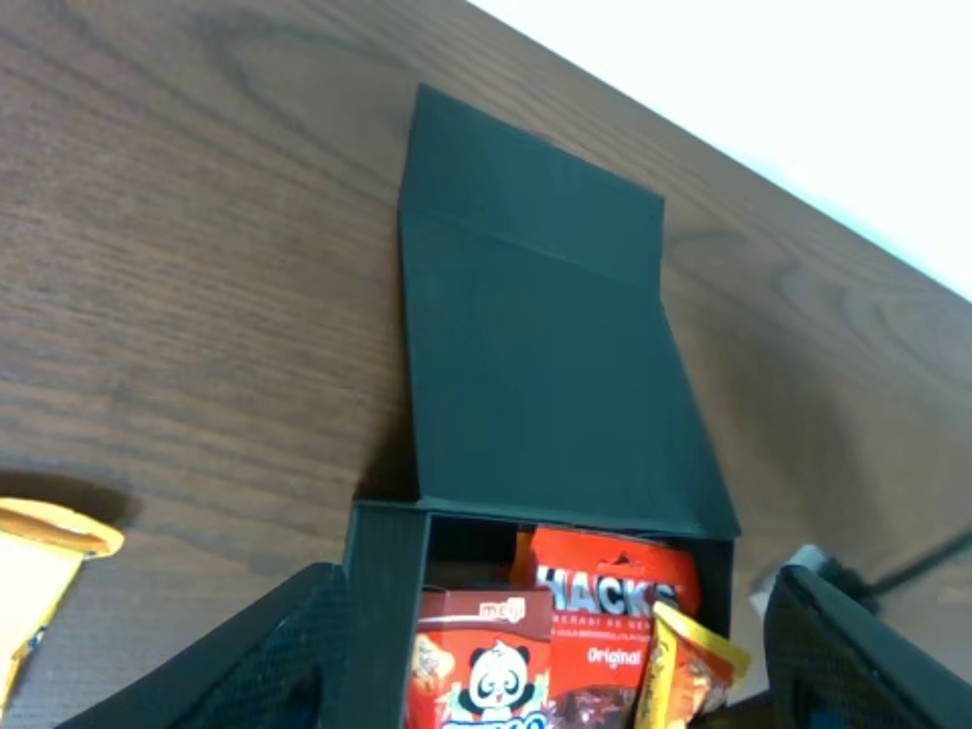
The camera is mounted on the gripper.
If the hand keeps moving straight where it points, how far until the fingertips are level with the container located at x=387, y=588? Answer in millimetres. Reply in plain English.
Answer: Ignoring sideways offset, the container located at x=387, y=588 is ahead of the fingertips along the gripper's axis by 140 millimetres.
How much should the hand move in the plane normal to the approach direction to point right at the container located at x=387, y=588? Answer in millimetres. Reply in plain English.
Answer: The in-plane displacement from the gripper axis to the container located at x=387, y=588 amounts to 71 millimetres to the left and 138 millimetres down.
